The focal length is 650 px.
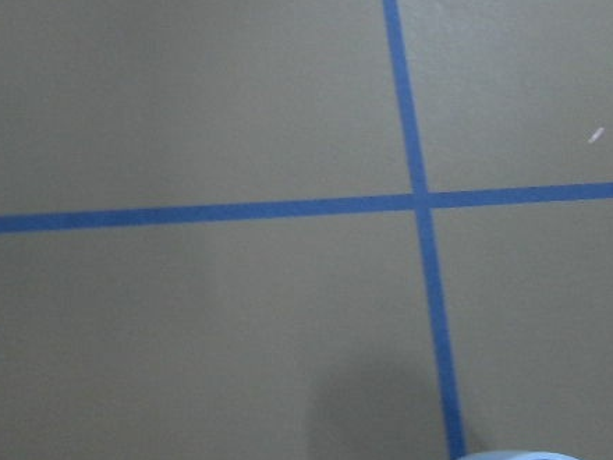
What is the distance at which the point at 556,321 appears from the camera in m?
0.377

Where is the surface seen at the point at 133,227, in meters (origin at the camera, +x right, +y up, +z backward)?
(-0.100, 0.001, -0.379)

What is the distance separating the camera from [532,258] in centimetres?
38.5

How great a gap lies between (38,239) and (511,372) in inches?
11.04

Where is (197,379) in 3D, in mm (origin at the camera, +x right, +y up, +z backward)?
(-60, -82, -361)

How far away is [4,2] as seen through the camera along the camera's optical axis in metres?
0.409

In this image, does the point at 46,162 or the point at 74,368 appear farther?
the point at 46,162

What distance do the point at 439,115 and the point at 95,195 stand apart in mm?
214

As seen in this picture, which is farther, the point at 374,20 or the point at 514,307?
the point at 374,20

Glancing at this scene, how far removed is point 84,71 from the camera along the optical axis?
40.0 centimetres

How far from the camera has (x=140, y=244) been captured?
0.377 meters

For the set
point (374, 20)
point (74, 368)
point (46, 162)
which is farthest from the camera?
point (374, 20)

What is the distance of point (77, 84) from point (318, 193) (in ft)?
0.527

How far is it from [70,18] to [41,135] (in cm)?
7.9

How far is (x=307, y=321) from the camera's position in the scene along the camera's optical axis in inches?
14.60

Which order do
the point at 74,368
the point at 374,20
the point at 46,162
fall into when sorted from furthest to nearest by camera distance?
the point at 374,20
the point at 46,162
the point at 74,368

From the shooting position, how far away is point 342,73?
0.408 meters

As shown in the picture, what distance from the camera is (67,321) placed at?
1.199ft

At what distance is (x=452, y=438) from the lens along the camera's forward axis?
36.0 centimetres

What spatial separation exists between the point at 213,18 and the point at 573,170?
0.811 feet

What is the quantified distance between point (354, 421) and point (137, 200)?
0.581ft

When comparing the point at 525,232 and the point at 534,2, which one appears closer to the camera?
the point at 525,232

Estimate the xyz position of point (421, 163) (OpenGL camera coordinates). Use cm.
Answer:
(7.1, 4.1, -39.6)
